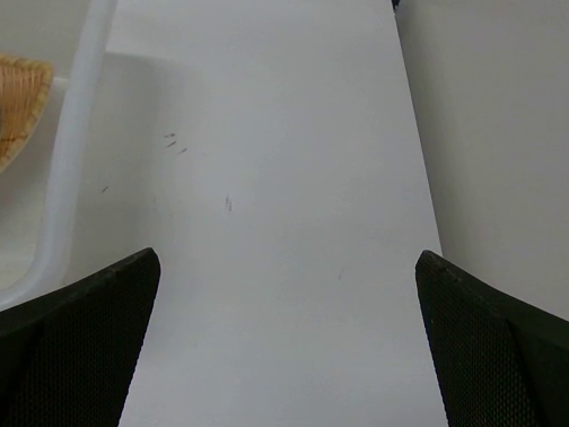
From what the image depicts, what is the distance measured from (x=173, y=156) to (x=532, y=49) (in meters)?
0.359

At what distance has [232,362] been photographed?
0.381m

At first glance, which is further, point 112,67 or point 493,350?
point 112,67

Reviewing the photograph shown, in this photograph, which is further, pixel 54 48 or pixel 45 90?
pixel 54 48

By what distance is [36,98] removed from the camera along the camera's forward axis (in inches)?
15.75

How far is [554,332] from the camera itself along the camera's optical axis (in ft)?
0.255

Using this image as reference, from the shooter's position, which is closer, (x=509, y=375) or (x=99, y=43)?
(x=509, y=375)

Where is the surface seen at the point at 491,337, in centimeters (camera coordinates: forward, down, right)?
(8.8, 2.5, 4.2)

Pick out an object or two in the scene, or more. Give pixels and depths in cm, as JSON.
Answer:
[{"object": "tabletop", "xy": [271, 104], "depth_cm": 50.3}]

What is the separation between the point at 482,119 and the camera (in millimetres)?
468

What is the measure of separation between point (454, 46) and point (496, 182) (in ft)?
0.627

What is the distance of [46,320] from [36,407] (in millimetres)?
16

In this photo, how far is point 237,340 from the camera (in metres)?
0.389

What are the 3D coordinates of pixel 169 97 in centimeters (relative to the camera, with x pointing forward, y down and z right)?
(47.8, -12.5, -12.3)

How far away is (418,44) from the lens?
0.617 meters

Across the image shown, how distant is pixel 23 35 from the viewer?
433mm

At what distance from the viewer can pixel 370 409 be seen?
0.389m

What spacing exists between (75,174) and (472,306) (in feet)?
0.892
